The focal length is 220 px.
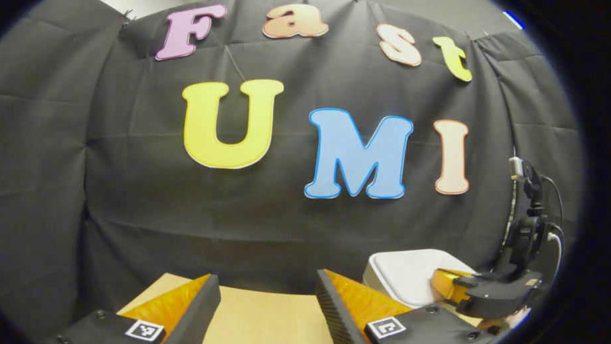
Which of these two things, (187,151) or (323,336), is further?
(187,151)

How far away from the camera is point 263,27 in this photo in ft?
2.25

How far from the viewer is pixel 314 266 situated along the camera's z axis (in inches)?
27.36

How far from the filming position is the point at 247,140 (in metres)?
0.66

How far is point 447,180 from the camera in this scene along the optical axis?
73.6 cm

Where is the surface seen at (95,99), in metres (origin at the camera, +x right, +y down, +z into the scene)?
(-0.990, -0.433, 0.596)

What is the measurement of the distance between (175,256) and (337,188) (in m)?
0.68

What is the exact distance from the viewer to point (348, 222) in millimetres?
705

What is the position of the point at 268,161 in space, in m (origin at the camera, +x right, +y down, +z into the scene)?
(-0.119, -0.037, 0.684)

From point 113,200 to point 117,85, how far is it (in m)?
0.61

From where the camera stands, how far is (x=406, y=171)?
72.3 centimetres

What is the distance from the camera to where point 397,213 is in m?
0.72

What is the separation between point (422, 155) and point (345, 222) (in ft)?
1.35

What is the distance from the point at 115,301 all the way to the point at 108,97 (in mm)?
1203

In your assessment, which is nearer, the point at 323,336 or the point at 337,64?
the point at 323,336

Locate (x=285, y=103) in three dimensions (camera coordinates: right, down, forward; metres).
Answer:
(-0.062, -0.265, 0.690)

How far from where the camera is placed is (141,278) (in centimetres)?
62.6

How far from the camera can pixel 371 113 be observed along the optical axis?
0.71 metres

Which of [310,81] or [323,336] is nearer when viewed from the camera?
[323,336]

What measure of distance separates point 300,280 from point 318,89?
0.78 meters

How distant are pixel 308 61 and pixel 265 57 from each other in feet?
0.53
